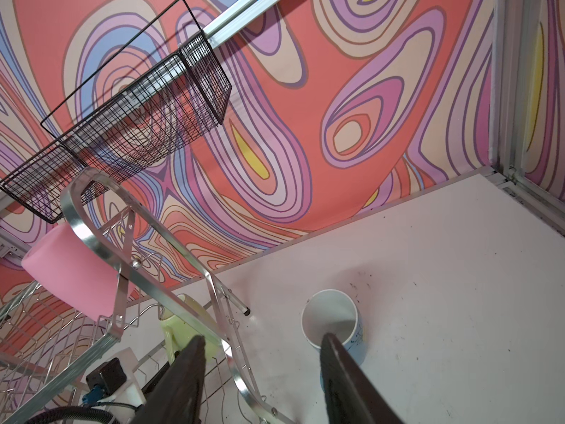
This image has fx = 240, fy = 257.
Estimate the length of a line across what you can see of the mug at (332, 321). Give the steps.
True span ≈ 8.6 cm
Opposite edges: (302, 312), (363, 332)
Span in the image = √((363 − 302)² + (332 − 312)²) = 64 px
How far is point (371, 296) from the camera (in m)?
0.43
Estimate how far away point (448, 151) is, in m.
0.50
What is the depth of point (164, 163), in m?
0.56
